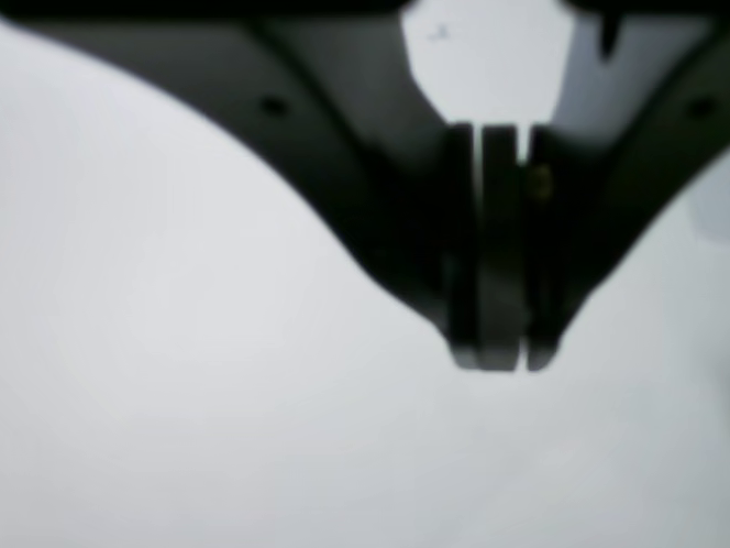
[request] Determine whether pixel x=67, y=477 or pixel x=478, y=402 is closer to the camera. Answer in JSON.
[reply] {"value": "pixel x=478, y=402"}
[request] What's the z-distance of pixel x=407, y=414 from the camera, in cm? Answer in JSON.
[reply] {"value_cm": 22.5}
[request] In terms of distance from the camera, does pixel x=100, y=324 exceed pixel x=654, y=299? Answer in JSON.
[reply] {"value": true}
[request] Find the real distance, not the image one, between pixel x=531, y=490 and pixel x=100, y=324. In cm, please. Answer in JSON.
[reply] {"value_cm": 18.2}
